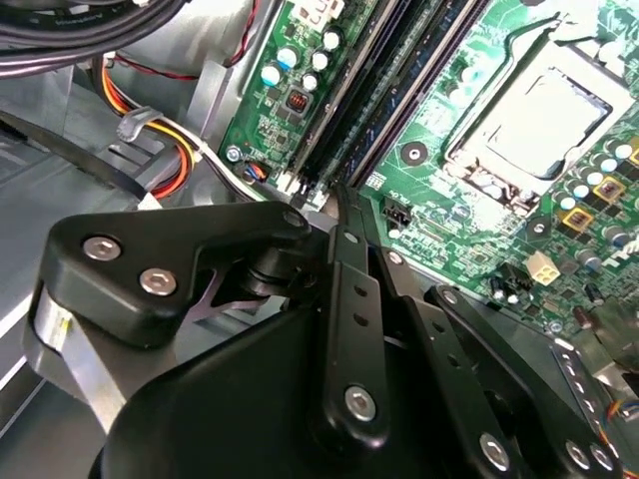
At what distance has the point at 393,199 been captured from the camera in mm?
197

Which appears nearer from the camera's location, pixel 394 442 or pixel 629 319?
pixel 394 442

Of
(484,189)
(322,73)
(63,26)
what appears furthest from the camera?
(484,189)

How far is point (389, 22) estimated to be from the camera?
150mm

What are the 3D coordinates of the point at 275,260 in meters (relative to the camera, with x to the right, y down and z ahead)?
(-0.012, 0.007, 0.111)

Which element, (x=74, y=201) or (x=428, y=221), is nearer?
(x=74, y=201)

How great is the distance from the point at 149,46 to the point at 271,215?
12.8 centimetres

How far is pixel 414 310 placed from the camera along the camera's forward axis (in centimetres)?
9.9

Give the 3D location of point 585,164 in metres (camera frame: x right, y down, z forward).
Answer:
(0.121, -0.033, 0.177)

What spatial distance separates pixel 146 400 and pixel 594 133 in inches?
7.49

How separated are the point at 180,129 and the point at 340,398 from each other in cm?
14.8

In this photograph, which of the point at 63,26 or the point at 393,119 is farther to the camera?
the point at 393,119

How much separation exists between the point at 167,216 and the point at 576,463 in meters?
0.100

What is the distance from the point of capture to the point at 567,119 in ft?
0.535

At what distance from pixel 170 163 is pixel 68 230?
0.321ft

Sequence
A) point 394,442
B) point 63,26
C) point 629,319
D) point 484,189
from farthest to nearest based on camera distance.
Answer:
point 629,319 → point 484,189 → point 63,26 → point 394,442

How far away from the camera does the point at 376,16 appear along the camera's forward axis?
0.484ft

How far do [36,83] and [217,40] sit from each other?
77mm

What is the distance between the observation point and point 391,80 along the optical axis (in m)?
0.161

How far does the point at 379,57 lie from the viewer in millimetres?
156

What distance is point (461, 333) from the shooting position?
109 millimetres

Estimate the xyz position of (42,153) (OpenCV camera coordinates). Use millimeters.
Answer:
(-97, -29, 137)

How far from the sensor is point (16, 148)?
13.5 cm
